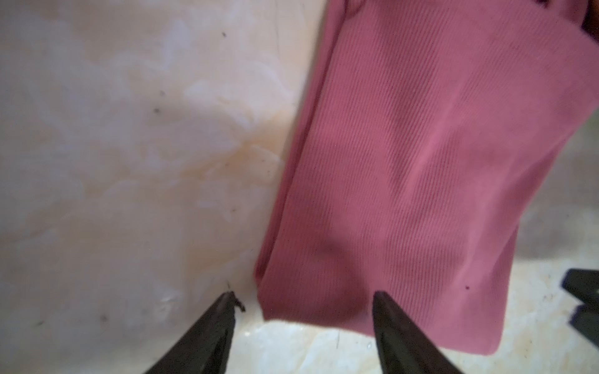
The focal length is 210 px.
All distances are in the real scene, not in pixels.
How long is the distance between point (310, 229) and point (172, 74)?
9.2cm

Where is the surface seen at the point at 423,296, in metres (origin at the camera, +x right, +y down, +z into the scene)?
(0.066, 0.057, 0.115)

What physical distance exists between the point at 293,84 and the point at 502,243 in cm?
16.0

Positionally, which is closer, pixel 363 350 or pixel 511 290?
pixel 363 350

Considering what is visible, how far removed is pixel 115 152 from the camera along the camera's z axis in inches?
3.50

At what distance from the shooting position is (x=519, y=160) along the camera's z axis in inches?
4.86

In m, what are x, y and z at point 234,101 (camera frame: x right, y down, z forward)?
(-0.033, -0.038, 0.101)

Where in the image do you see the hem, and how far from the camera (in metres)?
(324, 311), 0.105 metres

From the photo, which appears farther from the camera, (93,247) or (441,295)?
(441,295)

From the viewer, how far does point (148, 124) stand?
0.301 ft

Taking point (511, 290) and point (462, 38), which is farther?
point (511, 290)

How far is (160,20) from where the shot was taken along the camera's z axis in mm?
91

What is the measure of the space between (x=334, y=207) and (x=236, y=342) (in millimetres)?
82

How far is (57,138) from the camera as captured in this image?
0.273ft

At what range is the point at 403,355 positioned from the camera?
0.068 metres

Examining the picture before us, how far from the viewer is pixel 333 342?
0.124 meters

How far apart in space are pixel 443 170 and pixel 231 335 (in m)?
0.126

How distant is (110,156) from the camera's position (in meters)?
0.088
